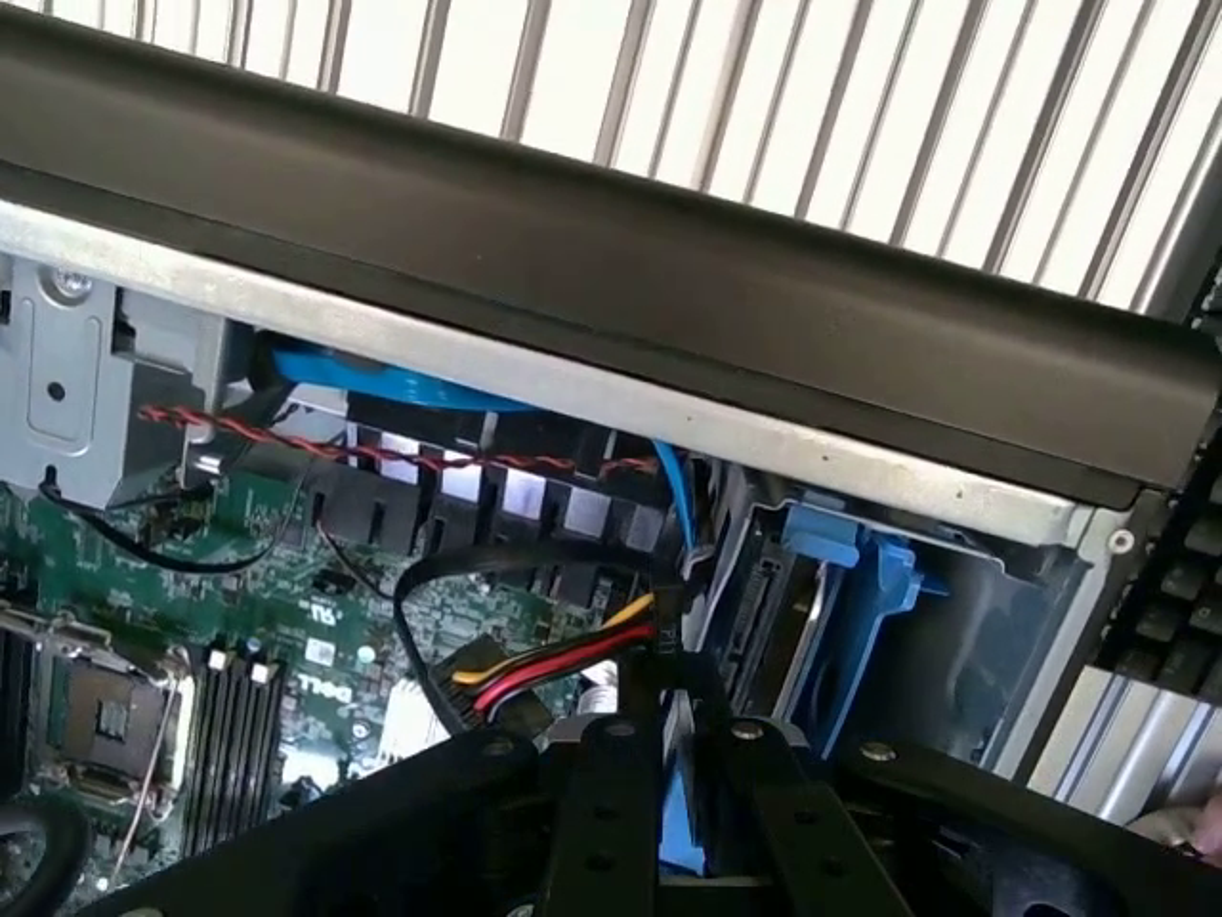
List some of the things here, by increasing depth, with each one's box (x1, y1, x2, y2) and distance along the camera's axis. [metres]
1. blue plastic bracket: [781, 504, 861, 569], 0.167 m
2. blue cable: [273, 350, 697, 552], 0.167 m
3. red twisted wire: [137, 405, 657, 476], 0.172 m
4. blue plastic bracket: [808, 531, 924, 758], 0.192 m
5. metal drive bracket: [0, 258, 206, 508], 0.238 m
6. black power cable: [391, 541, 678, 736], 0.241 m
7. black power cable: [40, 464, 309, 575], 0.318 m
8. green circuit board: [0, 474, 600, 913], 0.349 m
9. cpu socket: [59, 665, 168, 781], 0.369 m

